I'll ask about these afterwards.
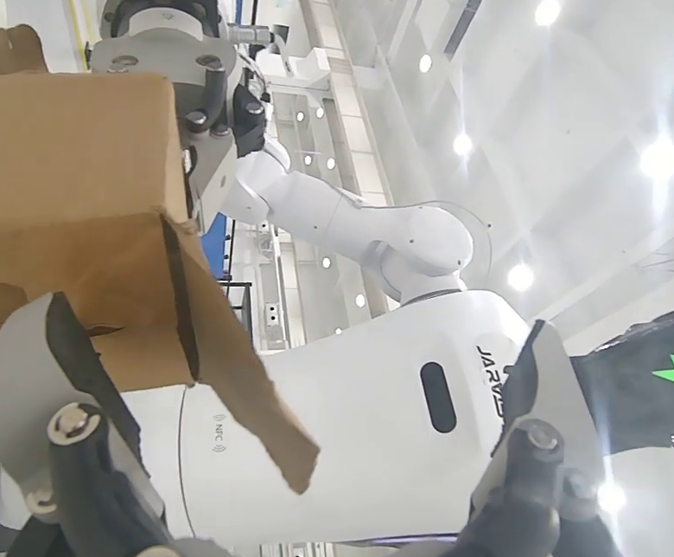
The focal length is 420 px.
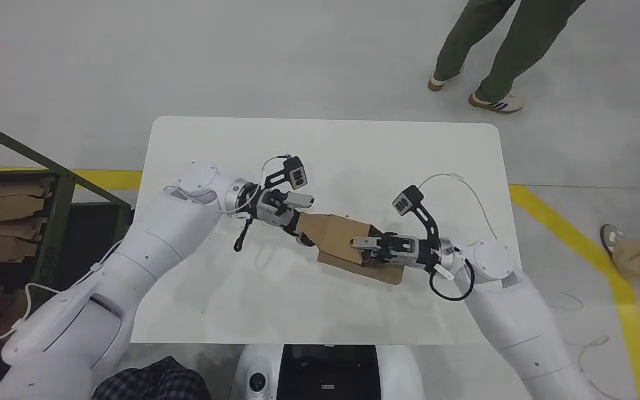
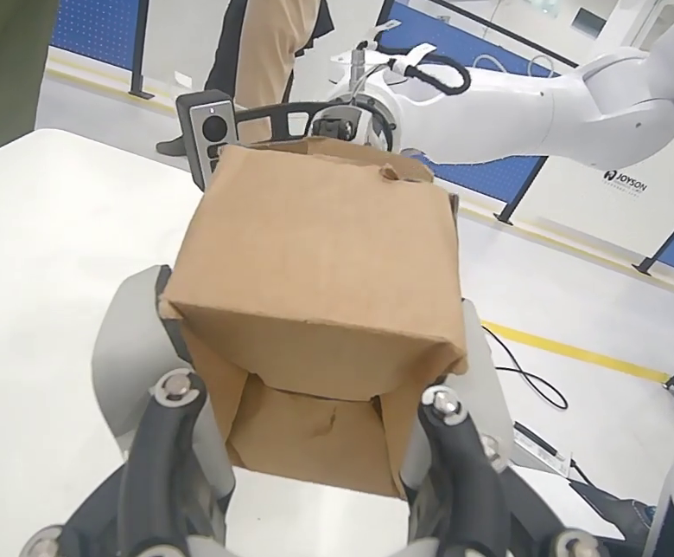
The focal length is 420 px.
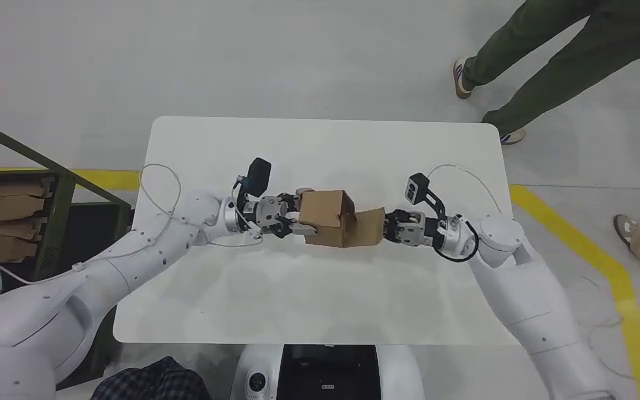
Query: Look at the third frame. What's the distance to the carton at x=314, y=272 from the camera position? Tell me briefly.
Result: The camera sees the carton at x=314, y=272 at a depth of 0.4 feet.
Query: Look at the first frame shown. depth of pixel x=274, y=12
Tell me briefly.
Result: From the lens, pixel x=274, y=12 is about 20.8 feet away.
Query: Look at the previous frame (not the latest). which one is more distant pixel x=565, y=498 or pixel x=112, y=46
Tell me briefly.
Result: Of pixel x=565, y=498 and pixel x=112, y=46, the one with the larger depth is pixel x=112, y=46.
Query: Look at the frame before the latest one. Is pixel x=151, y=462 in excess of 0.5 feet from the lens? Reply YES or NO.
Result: NO
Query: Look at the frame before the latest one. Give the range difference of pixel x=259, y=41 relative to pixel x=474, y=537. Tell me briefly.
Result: The distance from the camera to pixel x=259, y=41 exceeds that to pixel x=474, y=537 by 4.0 feet.
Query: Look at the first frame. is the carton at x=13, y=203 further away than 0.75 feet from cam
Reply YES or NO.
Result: NO
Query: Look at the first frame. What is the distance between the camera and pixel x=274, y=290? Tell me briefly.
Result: Pixel x=274, y=290 is at a depth of 18.6 feet.
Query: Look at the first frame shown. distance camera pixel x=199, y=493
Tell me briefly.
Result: Along the camera's viewing axis, pixel x=199, y=493 is 1.3 feet out.
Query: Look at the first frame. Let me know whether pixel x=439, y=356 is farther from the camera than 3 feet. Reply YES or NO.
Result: NO
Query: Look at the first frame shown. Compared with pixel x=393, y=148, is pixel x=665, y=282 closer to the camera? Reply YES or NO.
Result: YES
